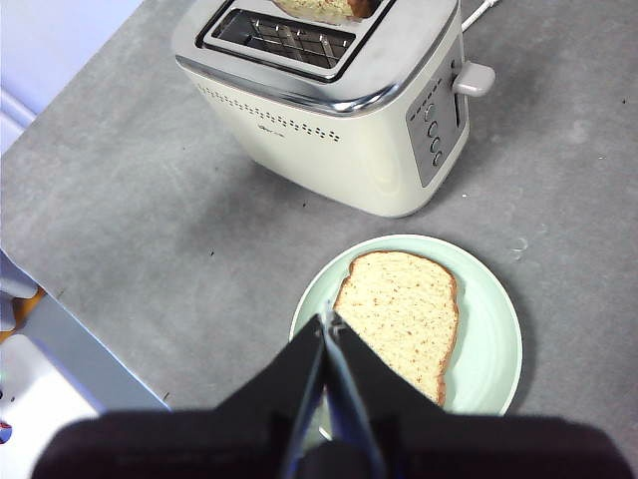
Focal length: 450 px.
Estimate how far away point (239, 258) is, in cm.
50.9
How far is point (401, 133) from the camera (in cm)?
34.8
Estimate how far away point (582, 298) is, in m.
0.381
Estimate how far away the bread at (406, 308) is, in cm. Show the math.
Physical span ≈ 12.1 cm
Opposite edges: (351, 262), (453, 347)
Span in pixels = √((453 − 351)² + (347 − 262)²) = 133 px
Distance = focal length × physical span ÷ span in pixels = 450 × 12.1 ÷ 133 = 40.9 cm
